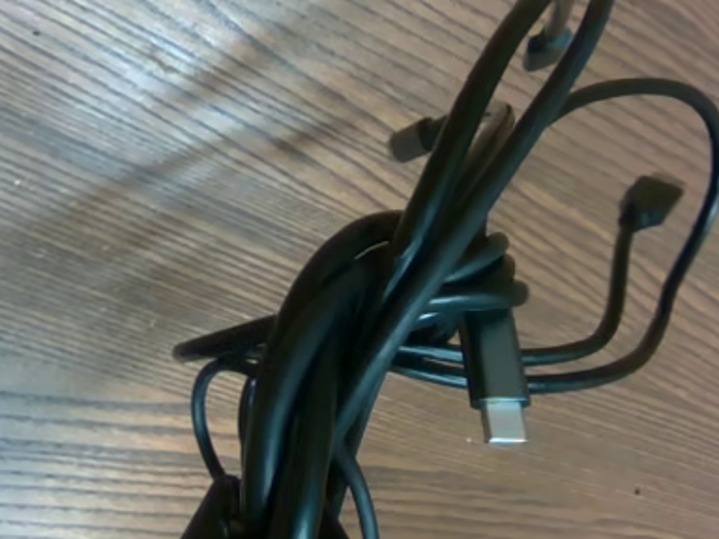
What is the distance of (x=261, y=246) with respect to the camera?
27.4cm

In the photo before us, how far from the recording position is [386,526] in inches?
13.47

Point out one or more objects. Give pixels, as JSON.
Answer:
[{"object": "cables", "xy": [360, 324]}, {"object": "silvery plug", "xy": [500, 414]}]

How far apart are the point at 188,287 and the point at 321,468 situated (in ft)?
0.65

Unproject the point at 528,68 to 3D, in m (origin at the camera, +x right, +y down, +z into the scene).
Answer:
(0.080, -0.097, 0.310)

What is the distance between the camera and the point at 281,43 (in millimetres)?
261

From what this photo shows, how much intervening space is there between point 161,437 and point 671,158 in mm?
327

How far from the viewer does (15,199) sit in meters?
0.22

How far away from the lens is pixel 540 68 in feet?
1.03

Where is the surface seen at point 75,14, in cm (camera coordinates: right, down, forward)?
(-10.7, -9.7, 22.0)

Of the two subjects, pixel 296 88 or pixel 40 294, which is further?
pixel 296 88

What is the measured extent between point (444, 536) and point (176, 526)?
165 mm

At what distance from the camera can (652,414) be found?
1.403 ft

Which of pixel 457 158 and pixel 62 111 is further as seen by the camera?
pixel 62 111

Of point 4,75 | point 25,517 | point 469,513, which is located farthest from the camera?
point 469,513

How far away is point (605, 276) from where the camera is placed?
380mm

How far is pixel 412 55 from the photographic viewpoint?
0.29 metres

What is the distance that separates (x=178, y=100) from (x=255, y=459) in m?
0.20
